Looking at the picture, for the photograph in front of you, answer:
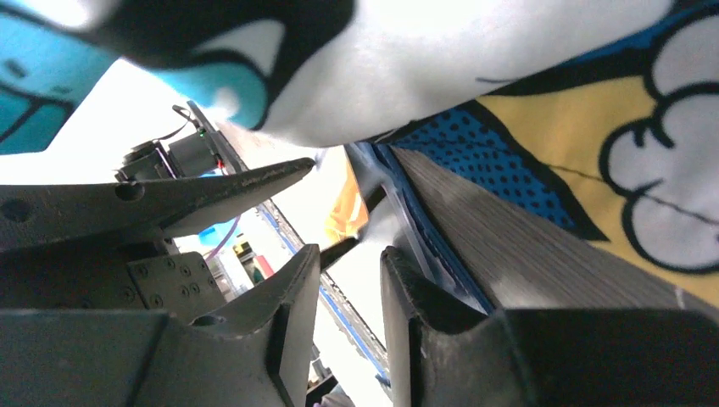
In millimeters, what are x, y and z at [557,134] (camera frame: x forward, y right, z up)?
(70, 39, 14)

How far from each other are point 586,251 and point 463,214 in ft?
0.13

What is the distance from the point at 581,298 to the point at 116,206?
0.15 metres

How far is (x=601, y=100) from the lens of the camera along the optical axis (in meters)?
0.06

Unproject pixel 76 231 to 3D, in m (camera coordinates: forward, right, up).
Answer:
(0.117, -0.089, -0.008)

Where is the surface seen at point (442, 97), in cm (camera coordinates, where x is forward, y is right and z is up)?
(7.2, 1.7, 2.2)

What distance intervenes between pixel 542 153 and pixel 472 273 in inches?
2.51

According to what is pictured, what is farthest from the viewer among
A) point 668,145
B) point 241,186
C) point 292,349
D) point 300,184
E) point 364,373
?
point 364,373

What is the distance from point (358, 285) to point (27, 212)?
0.655ft

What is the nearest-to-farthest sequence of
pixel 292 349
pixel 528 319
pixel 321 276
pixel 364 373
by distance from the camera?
pixel 528 319 → pixel 292 349 → pixel 321 276 → pixel 364 373

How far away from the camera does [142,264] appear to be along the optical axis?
0.15 meters

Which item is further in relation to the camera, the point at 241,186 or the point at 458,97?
the point at 241,186

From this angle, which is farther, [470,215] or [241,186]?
[241,186]

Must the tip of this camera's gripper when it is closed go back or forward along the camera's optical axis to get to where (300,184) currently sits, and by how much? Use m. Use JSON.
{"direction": "forward", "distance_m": 0.121}

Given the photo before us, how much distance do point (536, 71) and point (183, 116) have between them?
612 mm

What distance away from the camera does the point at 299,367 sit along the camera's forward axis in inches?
3.72

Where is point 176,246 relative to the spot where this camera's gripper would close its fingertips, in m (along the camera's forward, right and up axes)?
(0.035, -0.087, -0.001)

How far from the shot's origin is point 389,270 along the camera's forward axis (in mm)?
113

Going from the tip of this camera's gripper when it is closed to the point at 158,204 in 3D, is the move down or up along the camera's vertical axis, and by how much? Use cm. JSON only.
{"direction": "up", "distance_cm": 1.9}

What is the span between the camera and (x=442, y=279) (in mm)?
142

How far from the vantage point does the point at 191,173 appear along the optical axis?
53.7 centimetres

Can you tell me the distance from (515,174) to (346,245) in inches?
3.95

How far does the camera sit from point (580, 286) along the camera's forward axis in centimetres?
8.9

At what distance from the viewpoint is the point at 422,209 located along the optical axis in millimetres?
135

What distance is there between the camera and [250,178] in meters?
0.16

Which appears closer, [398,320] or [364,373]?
[398,320]

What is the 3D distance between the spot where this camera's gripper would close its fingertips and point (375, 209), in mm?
27
